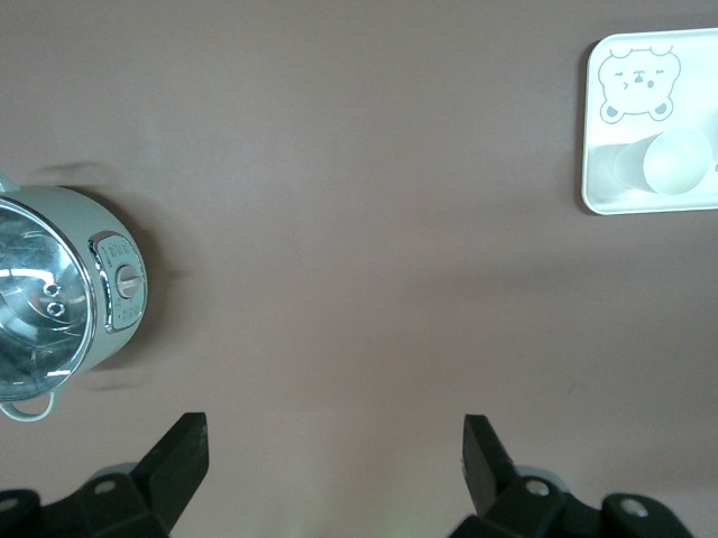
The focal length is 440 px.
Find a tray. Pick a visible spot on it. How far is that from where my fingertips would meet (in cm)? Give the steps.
Where the fingertips would meet: pixel (335, 438), depth ≈ 16.4 cm
Tray: pixel (611, 197), depth ≈ 57.7 cm
Ahead = object depth - fingertip depth = 57.7 - 16.4 = 41.3 cm
Right of the fingertips ≈ 34.4 cm
Down from the fingertips ≈ -16.4 cm
Distance = √(ahead² + right² + down²) = √(41.3² + 34.4² + (-16.4)²) = 56.2 cm
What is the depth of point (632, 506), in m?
0.10
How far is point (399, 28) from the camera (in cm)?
54.1
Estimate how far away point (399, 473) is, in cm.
66.8
